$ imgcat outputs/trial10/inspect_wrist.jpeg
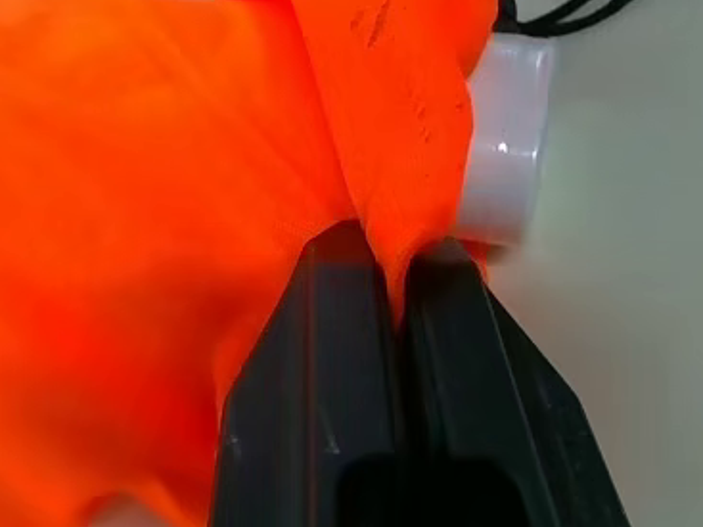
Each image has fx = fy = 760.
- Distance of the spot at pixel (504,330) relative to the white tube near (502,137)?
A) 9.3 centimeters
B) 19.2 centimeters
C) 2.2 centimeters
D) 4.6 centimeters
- D
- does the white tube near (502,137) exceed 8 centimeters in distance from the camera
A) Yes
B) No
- A
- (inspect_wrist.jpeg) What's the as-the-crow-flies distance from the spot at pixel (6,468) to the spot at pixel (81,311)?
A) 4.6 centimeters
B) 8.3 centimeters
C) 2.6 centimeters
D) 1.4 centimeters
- C
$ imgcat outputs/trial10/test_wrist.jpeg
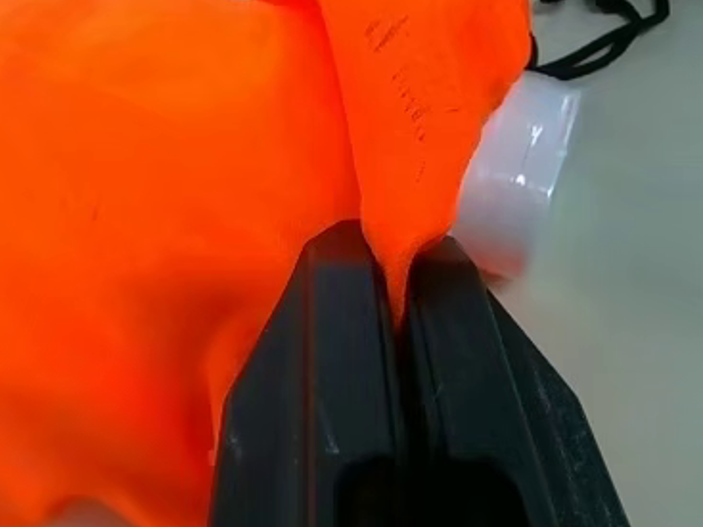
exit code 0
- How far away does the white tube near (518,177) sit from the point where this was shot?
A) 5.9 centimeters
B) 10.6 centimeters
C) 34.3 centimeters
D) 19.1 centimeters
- B
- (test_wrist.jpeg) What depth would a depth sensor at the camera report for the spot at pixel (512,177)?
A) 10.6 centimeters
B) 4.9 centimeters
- A
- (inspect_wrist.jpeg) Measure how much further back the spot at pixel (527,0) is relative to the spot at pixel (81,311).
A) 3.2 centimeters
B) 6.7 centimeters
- B
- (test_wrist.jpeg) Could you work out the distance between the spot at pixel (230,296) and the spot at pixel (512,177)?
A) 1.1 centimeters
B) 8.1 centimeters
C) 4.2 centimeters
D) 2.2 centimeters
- C
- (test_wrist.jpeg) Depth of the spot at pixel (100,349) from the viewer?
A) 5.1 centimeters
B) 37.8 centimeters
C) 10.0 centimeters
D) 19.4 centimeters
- C
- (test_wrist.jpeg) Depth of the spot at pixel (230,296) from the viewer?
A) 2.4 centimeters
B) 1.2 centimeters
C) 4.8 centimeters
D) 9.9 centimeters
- D
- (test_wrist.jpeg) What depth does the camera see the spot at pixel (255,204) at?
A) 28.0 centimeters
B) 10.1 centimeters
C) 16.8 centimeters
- B
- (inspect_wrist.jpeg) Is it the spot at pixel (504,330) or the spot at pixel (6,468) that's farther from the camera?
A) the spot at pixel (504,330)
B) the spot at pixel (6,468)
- B
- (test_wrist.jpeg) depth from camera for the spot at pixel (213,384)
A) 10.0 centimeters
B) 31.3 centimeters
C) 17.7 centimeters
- A
